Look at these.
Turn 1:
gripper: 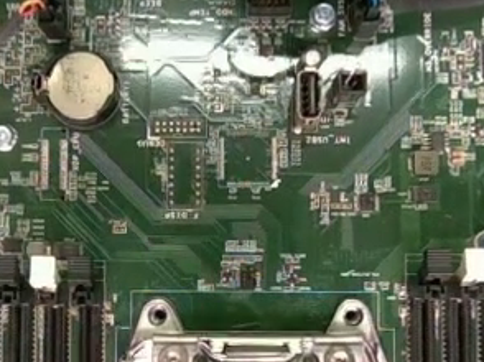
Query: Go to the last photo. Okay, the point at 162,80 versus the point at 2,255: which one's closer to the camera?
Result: the point at 2,255
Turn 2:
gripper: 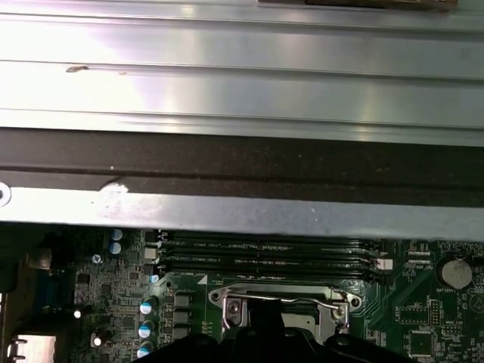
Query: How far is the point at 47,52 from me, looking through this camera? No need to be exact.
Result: 24 cm
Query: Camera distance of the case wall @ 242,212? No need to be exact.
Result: 6 cm
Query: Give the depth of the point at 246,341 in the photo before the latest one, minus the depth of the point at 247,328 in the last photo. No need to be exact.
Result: 7 cm
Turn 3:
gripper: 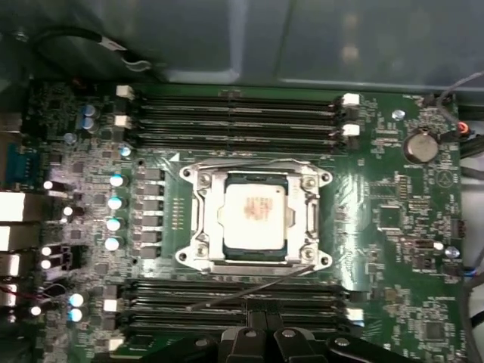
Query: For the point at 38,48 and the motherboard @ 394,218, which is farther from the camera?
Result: the motherboard @ 394,218
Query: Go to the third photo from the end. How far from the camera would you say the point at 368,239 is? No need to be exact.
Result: 19 cm
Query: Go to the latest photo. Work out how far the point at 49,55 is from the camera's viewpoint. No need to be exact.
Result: 17 cm
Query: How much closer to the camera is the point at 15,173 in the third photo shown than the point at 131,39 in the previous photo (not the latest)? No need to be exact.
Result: 5 cm
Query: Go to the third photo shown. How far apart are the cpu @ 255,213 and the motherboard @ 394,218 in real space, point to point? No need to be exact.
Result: 10 cm
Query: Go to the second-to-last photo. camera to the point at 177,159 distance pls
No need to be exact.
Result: 6 cm
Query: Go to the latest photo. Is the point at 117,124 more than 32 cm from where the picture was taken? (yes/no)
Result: no
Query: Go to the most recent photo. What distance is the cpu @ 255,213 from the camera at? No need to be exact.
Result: 19 cm
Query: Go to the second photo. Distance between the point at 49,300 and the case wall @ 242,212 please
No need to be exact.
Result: 20 cm
